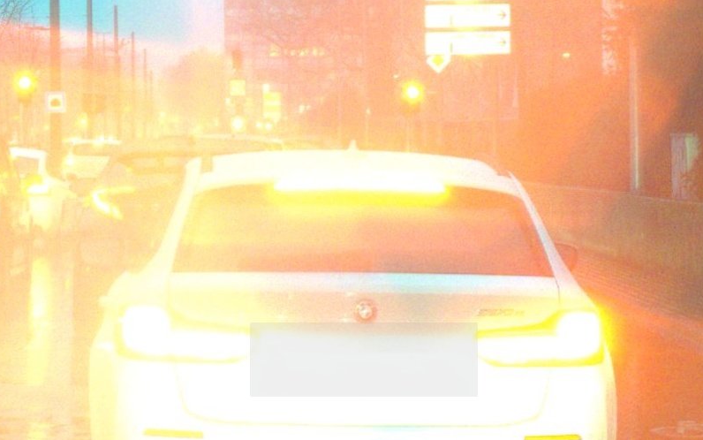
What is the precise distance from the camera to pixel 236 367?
9738 millimetres

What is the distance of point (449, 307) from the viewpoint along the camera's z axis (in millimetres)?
9783

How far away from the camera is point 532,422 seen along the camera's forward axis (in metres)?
9.81

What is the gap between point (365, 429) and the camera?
977cm

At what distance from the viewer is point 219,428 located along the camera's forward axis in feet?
32.0

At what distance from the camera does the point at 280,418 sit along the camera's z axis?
9749 millimetres

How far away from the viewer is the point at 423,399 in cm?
976
